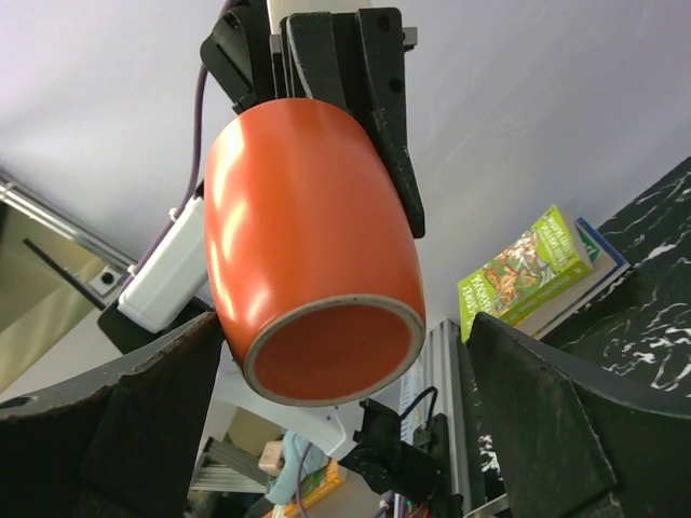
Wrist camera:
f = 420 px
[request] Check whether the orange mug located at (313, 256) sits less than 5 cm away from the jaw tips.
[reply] yep
